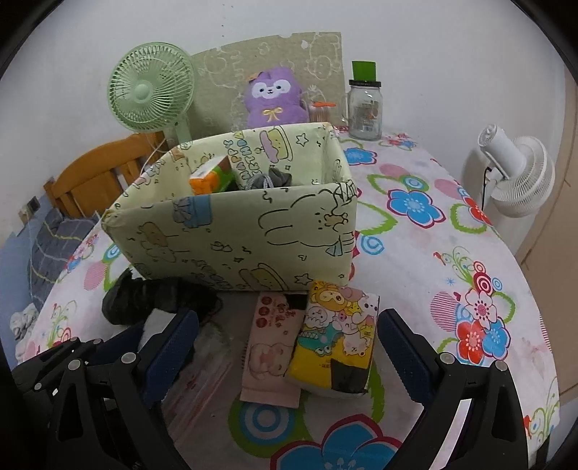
Question: From the purple plush at x=274, y=97, how far is the orange carton at x=209, y=177, in m? Just the number.
Answer: 0.349

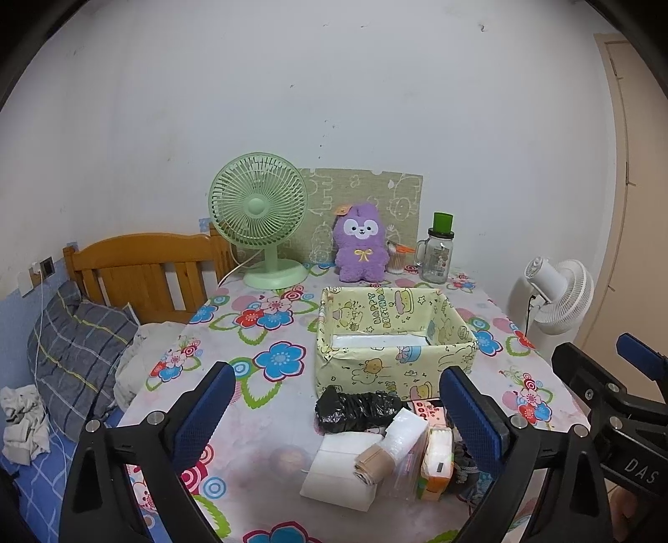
Question: From pixel x=277, y=273, how far is the black plastic bag at x=355, y=407, in m? Just the number.
Answer: 0.449

